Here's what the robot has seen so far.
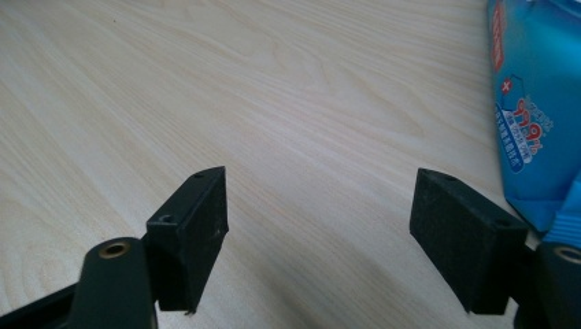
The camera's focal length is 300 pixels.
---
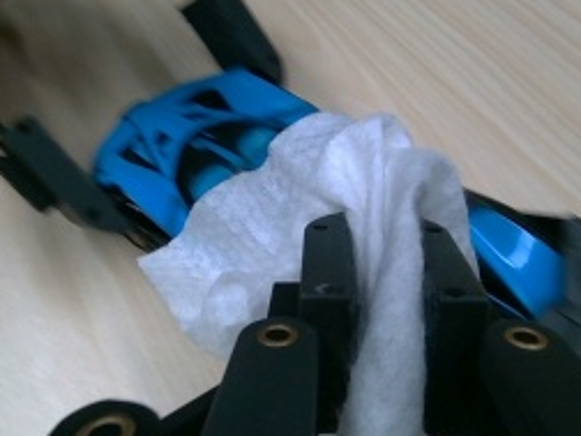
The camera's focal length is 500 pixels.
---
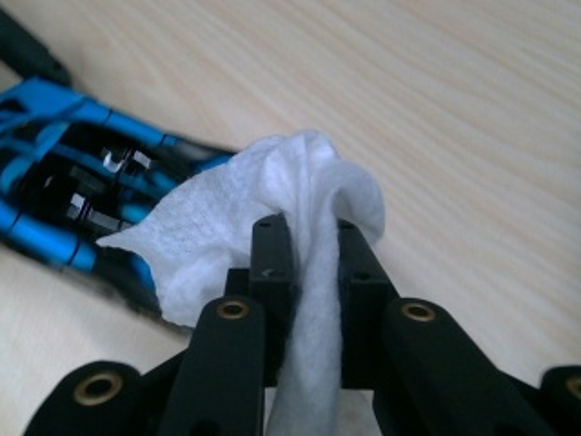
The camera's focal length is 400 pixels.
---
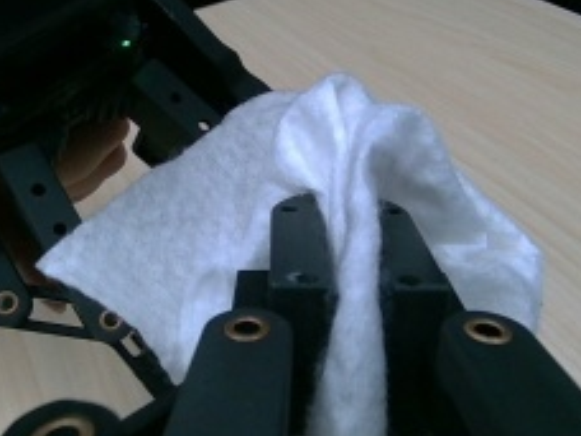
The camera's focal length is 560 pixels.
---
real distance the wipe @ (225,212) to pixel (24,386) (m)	0.182
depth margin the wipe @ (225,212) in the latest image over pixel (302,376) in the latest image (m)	0.033
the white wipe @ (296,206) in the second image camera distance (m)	0.111
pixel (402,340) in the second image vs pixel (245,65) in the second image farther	pixel (245,65) in the second image
